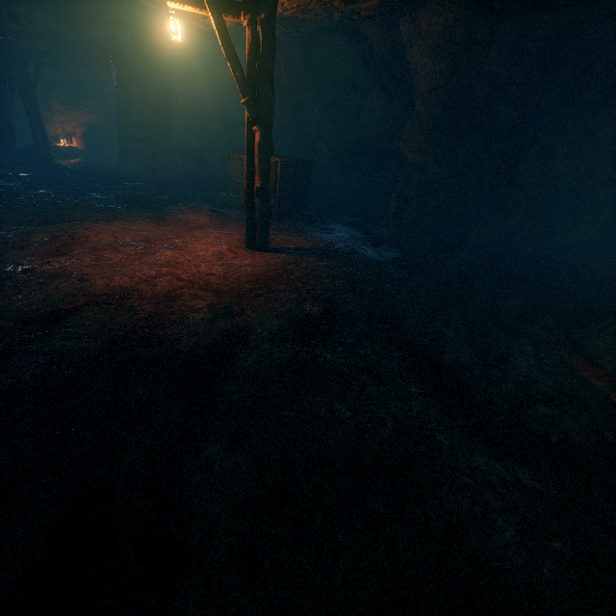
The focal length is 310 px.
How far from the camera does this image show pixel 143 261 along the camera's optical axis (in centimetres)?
581

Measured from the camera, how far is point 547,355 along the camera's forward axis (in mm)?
4137

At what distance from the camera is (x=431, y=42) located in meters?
6.47

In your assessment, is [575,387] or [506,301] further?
[506,301]

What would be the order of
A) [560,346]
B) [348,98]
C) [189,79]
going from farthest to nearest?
[189,79]
[348,98]
[560,346]

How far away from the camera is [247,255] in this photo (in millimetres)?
6598

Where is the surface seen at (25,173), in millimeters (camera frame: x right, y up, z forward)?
(-11107, 5279, 12109)

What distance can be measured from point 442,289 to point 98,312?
19.4 ft

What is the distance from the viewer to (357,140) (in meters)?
10.5

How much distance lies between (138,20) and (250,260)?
986cm

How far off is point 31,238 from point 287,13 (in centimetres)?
705

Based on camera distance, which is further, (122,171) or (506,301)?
(122,171)

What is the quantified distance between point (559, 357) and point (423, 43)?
690cm

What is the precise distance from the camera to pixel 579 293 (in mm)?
6547

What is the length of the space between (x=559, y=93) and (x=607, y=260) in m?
4.86

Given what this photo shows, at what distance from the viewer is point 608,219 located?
397 inches

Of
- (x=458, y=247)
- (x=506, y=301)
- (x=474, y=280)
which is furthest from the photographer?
(x=458, y=247)

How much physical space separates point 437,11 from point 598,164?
668 cm

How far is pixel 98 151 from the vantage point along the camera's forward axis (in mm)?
19859

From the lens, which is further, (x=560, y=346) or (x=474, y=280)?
(x=474, y=280)

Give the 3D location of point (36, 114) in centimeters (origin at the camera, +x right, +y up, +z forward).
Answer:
(-1298, 926, 1470)

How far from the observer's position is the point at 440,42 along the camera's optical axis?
6.36m

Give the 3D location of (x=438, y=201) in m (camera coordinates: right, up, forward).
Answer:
(3.29, 2.68, 7.76)
